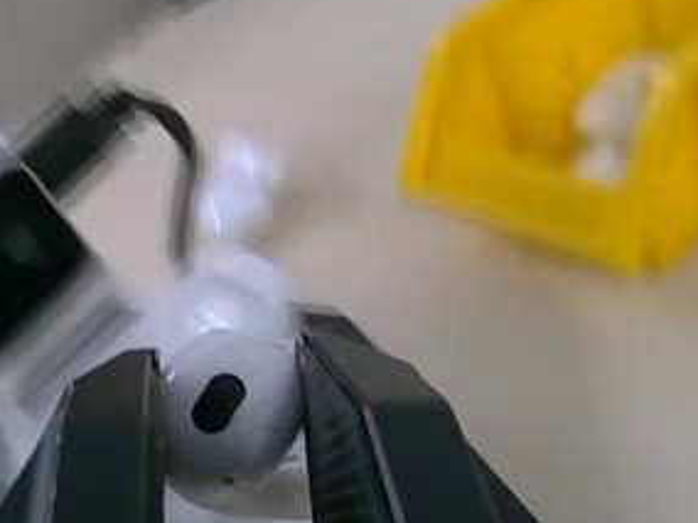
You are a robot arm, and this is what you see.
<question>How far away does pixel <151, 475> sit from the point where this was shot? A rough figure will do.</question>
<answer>From the viewpoint of this photo, pixel <151, 475> is 7 centimeters away.</answer>
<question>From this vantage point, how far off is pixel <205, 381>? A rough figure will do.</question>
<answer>Measured from the camera, pixel <205, 381> is 10 centimeters away.</answer>
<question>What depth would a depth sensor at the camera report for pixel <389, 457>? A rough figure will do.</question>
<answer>The camera is separated from pixel <389, 457> by 7 centimeters.</answer>
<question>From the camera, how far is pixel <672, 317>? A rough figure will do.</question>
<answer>The distance from the camera to pixel <672, 317> comes out to 36 centimeters.</answer>
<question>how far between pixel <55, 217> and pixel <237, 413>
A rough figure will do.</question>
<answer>The vector from pixel <55, 217> to pixel <237, 413> has a length of 14 centimeters.</answer>
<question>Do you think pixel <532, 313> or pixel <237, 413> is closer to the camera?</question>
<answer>Out of pixel <532, 313> and pixel <237, 413>, closest to the camera is pixel <237, 413>.</answer>
